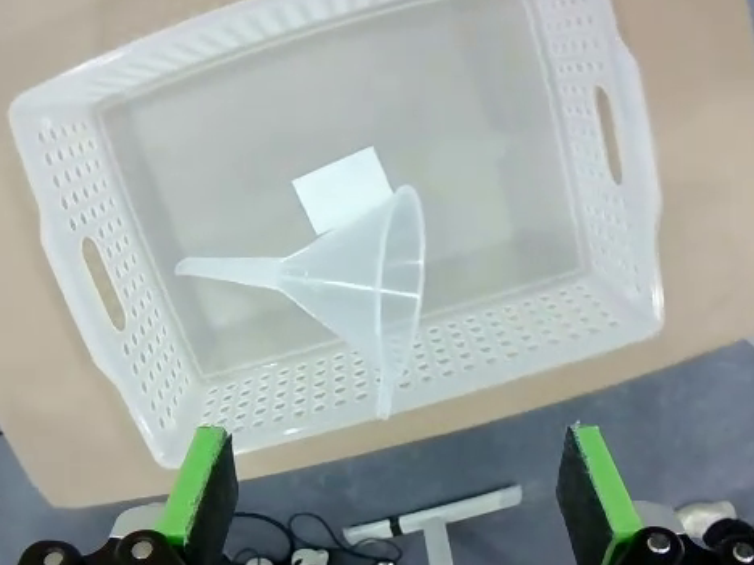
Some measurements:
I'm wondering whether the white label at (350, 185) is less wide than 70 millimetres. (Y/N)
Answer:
Y
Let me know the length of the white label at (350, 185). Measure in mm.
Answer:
51
